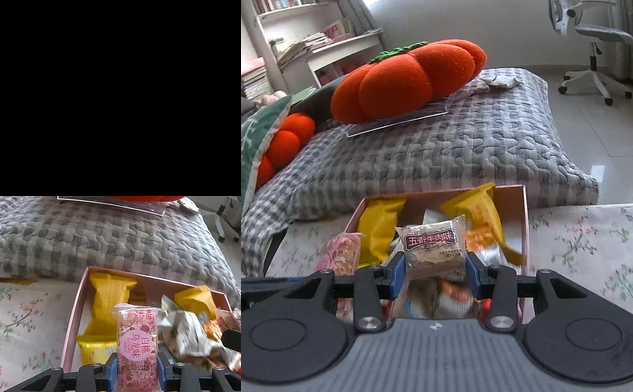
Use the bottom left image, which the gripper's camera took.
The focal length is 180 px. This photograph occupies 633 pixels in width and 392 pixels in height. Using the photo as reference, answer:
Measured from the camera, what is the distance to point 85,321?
266 mm

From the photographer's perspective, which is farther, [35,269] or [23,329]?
[35,269]

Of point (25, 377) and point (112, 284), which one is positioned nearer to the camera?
point (25, 377)

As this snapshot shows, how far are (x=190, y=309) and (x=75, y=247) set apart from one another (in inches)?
8.19

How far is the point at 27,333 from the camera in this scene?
0.766 ft

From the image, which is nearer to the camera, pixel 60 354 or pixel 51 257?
pixel 60 354

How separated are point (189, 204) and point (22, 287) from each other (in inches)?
20.06

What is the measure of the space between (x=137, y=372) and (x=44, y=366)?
14.3 centimetres

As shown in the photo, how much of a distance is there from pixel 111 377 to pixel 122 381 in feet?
0.132

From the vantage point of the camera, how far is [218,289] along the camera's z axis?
1.045 ft

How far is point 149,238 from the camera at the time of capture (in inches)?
12.51

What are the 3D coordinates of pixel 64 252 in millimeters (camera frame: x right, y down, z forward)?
(-92, -69, 285)

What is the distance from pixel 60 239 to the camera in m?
0.284

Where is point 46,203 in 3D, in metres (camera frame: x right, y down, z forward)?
(-0.168, -0.202, 0.347)

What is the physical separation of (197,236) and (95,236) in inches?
9.21

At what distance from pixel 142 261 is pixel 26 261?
199 millimetres

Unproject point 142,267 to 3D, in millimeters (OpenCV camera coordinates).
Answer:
(37, -44, 302)

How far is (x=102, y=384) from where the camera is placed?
9.1 centimetres

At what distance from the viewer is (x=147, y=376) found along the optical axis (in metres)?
0.128

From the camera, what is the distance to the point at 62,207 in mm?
341

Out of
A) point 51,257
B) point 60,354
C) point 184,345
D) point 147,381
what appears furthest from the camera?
point 51,257

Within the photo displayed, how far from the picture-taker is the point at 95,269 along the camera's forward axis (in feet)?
0.930

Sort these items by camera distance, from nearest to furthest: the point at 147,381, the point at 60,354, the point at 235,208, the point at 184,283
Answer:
the point at 147,381 < the point at 60,354 < the point at 184,283 < the point at 235,208
